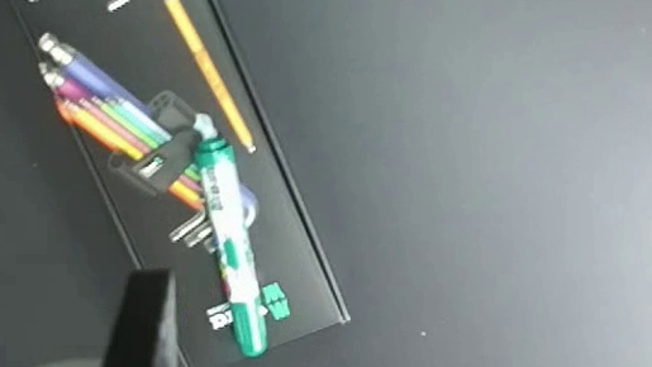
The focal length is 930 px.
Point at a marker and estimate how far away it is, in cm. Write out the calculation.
Position in the image: (213, 157)
Edge pixels: (204, 113), (258, 354)
Size in pixels = sqrt((258 - 204)^2 + (354 - 113)^2) = 247 px
True size ≈ 13.1 cm
Distance from the camera = focal length * true size / size in pixels = 930 * 13.1 / 247 = 49.3 cm
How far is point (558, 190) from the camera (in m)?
0.52
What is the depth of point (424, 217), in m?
0.52
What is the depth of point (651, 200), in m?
0.52
